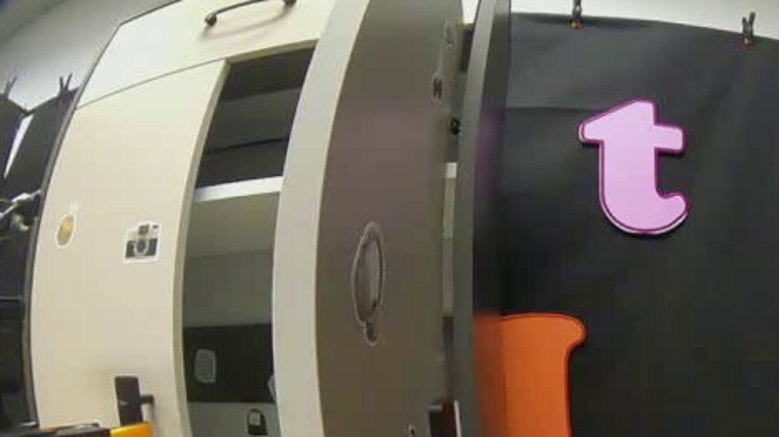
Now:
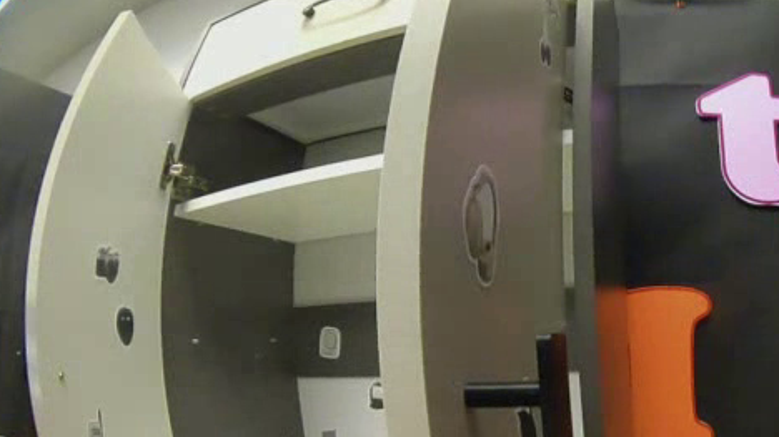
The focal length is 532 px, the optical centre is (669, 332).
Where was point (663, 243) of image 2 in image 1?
[539, 269]
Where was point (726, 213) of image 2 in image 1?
[602, 240]
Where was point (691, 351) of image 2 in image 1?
[565, 377]
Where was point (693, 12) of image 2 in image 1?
[587, 34]
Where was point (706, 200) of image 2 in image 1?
[583, 226]
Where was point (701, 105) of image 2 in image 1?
[584, 131]
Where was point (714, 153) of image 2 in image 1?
[594, 180]
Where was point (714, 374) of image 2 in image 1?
[588, 400]
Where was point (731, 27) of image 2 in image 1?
[623, 51]
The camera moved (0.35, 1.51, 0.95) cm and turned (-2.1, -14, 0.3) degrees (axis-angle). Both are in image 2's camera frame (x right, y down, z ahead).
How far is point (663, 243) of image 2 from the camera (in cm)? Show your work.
In image 1: (539, 269)
Lens distortion: too large to triangulate
Depth by eye ≈ 75.2 cm
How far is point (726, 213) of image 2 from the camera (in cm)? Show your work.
In image 1: (602, 240)
Lens distortion: too large to triangulate
Depth by eye ≈ 76.8 cm
